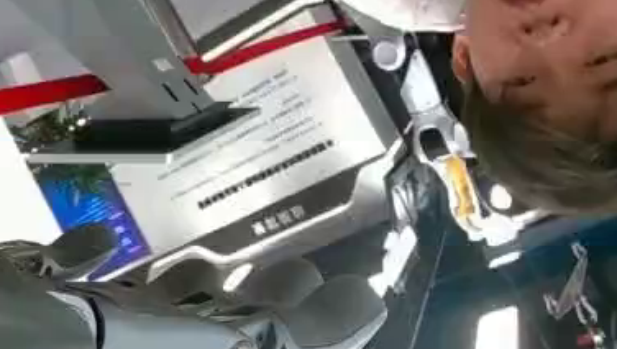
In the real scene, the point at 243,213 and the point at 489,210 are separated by 12.0 feet, point to point.
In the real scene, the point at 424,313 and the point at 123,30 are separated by 10.0 feet, point to point.
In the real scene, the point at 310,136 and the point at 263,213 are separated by 2.4 feet, point to point.
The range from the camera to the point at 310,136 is 19.4 feet.
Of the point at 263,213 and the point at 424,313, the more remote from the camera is the point at 263,213.
